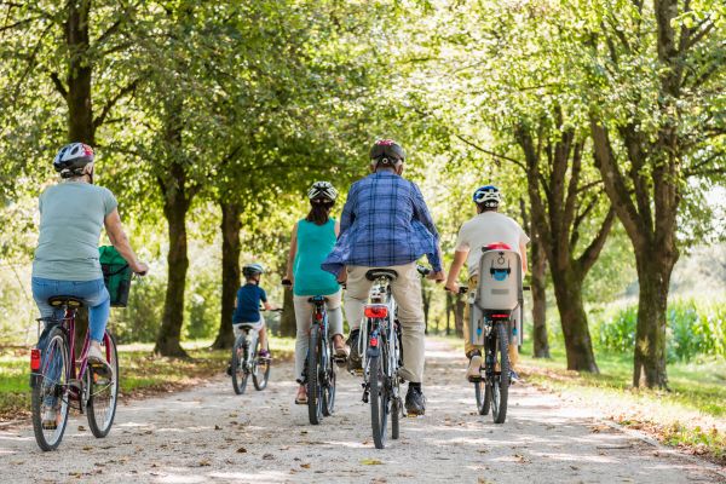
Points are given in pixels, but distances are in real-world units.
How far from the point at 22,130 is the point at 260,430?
17832mm

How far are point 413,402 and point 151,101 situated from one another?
603 inches

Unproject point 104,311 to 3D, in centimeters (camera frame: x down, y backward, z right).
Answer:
(51, -1587, -189)

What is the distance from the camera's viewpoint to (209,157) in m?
33.9

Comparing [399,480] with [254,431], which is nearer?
[399,480]

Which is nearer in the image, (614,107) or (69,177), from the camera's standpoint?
(69,177)

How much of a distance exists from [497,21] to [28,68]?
10.1 meters

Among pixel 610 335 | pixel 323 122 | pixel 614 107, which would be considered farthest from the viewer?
pixel 610 335

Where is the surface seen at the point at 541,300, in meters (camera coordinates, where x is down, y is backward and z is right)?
(1.69, -62.22, 5.13)

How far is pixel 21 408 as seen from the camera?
21.8 meters

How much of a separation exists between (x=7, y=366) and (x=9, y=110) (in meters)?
5.97

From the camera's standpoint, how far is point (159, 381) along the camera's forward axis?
101ft

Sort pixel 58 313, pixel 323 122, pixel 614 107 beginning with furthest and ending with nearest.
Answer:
1. pixel 323 122
2. pixel 614 107
3. pixel 58 313

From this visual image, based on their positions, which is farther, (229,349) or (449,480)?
(229,349)

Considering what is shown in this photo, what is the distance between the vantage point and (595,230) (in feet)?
240

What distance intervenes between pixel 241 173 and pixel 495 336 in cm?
3031

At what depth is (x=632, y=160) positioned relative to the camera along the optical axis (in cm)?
3506

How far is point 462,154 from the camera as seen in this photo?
52031 mm

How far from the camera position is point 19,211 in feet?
185

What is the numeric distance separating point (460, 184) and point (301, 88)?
3253cm

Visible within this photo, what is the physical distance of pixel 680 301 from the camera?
233ft

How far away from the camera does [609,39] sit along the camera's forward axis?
34.9 meters

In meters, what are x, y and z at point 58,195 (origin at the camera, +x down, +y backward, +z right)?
(-0.33, -15.39, -2.17)
